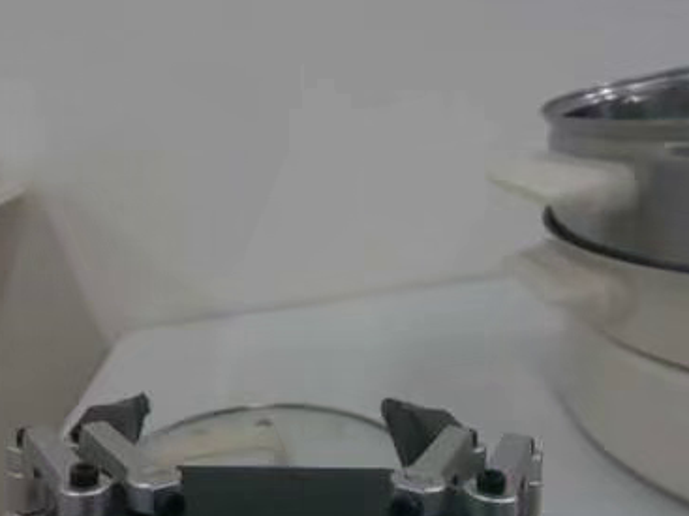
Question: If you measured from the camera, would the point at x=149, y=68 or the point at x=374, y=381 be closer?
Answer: The point at x=374, y=381.

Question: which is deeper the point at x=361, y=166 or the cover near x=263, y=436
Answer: The point at x=361, y=166.

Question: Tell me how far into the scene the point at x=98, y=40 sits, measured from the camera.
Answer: Roughly 64.9 cm.

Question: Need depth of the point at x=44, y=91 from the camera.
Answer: Roughly 66.0 cm.

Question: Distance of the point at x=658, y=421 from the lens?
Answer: Roughly 37.0 cm.

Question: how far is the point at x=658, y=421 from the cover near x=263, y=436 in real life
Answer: Roughly 26.5 cm.

